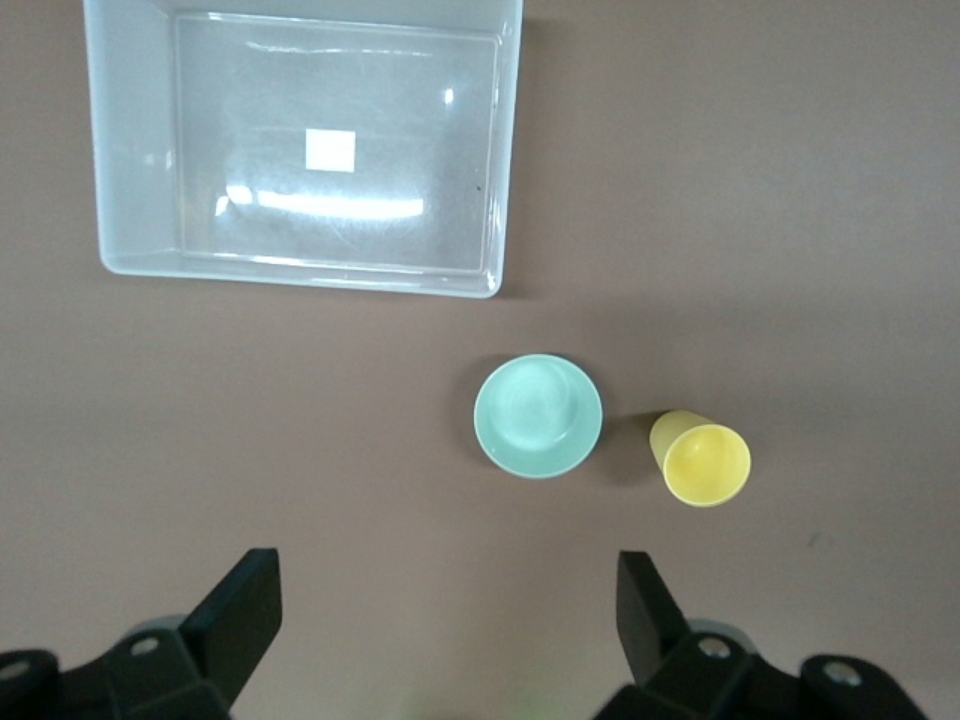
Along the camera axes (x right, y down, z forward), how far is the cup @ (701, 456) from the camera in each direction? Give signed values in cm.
(20.4, 8.5, 54.6)
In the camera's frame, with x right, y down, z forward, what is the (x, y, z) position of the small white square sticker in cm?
(-14.1, -20.1, 53.6)
